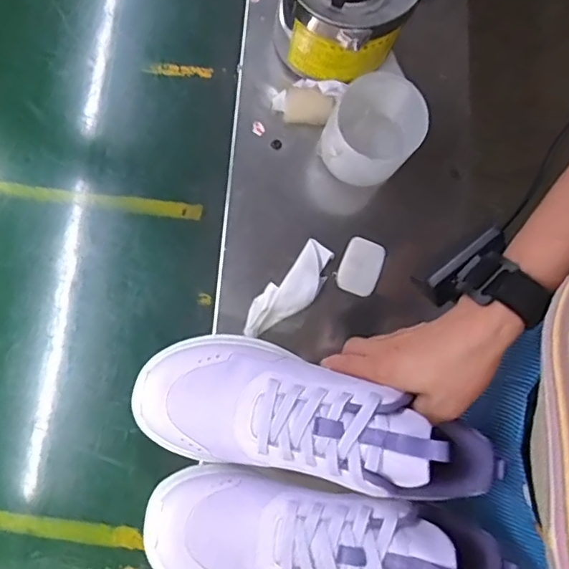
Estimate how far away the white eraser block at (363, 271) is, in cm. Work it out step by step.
Endpoints: (371, 241), (351, 294)
Real size ≈ 6.1 cm
Apparent size = √((371 − 351)² + (294 − 241)²) = 57 px
Focal length ≈ 530 px
Depth = focal length × real size / apparent size = 530 × 6.1 / 57 = 56.7 cm
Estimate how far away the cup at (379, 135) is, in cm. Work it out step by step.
Endpoints: (327, 171), (414, 85)
Real size ≈ 12.9 cm
Apparent size = √((414 − 327)² + (171 − 85)²) = 122 px
Depth = focal length × real size / apparent size = 530 × 12.9 / 122 = 56.0 cm
